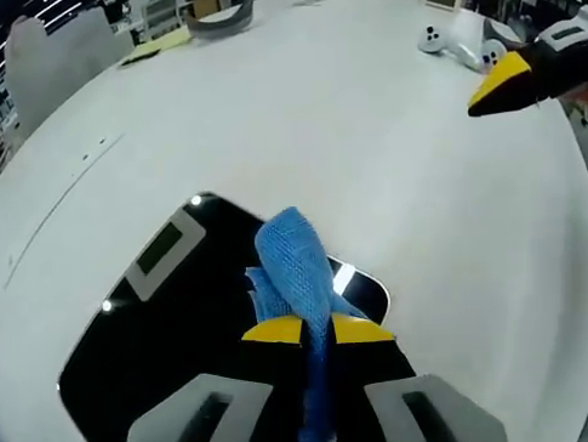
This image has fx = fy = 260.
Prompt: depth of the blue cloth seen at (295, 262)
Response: 0.115m

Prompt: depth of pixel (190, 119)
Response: 0.262m

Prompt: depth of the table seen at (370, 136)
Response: 0.211m

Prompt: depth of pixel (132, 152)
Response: 0.245m

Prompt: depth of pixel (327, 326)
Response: 0.100m

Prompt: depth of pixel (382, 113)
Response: 0.228m

